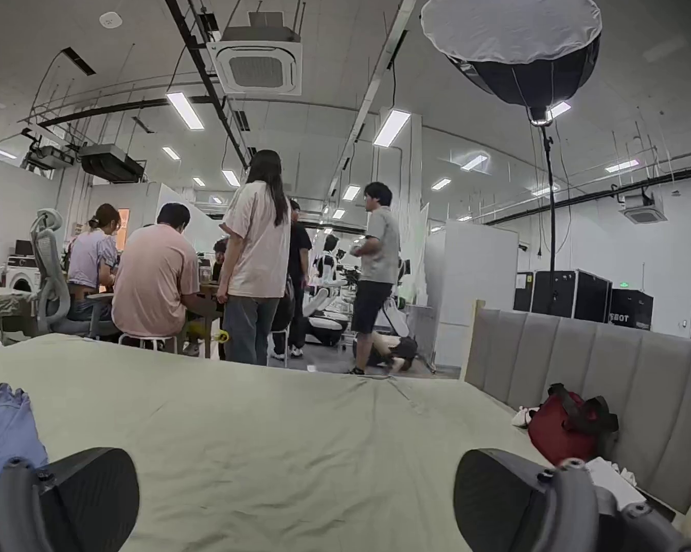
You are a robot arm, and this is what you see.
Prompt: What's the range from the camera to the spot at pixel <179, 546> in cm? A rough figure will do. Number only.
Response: 21

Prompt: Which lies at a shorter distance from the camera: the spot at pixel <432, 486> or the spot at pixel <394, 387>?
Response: spot at pixel <432, 486>

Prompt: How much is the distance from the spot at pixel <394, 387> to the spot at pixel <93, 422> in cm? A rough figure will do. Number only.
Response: 97

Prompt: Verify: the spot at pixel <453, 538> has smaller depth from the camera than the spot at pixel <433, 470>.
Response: yes

